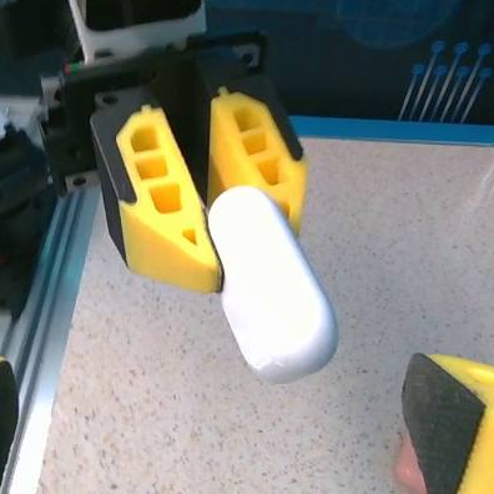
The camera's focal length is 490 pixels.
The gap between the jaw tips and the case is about 4.9 cm.
